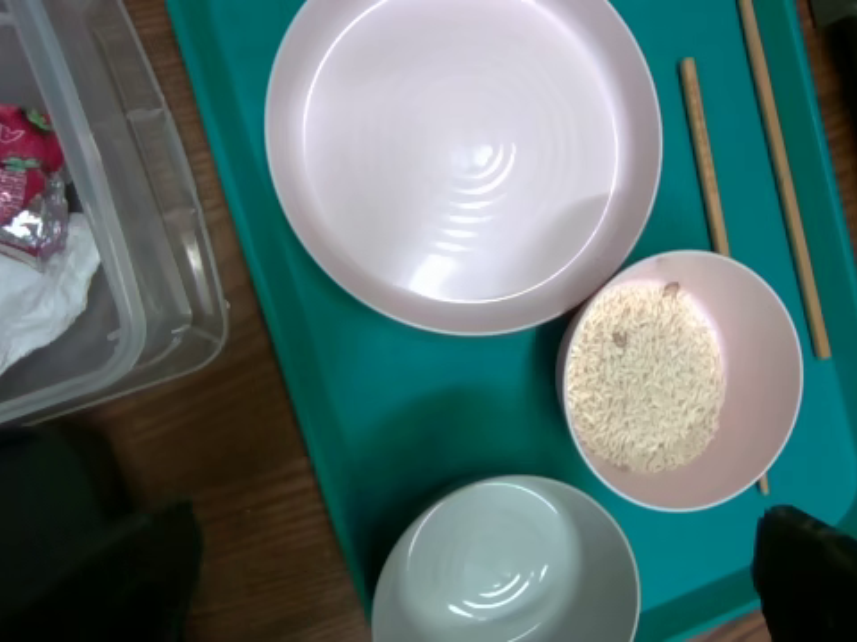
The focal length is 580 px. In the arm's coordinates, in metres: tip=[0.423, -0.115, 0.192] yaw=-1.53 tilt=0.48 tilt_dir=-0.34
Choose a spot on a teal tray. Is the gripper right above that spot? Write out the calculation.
Teal tray: pixel (429, 412)
Going straight down, the gripper lands at: (401, 385)
Gap right in the picture ≈ 0.014 m
Gap up in the picture ≈ -0.014 m
Picture right, in the arm's axes = (cos(yaw), sin(yaw)) = (cos(-1.53), sin(-1.53)) = (0.041, -0.999)
Picture up, in the arm's axes = (-sin(yaw), cos(yaw)) = (0.999, 0.041)
Move = gap right * picture right + gap up * picture up = 0.014 * (0.041, -0.999) + (-0.014) * (0.999, 0.041) = (-0.013, -0.015) m
New position = tip + move = (0.423, -0.115) + (-0.013, -0.015) = (0.410, -0.130) m
Length of the move = sqrt((-0.013)^2 + (-0.015)^2) = 0.01985 m
Lined up (within 0.02 m)? 0.01985 < 0.02, so yes
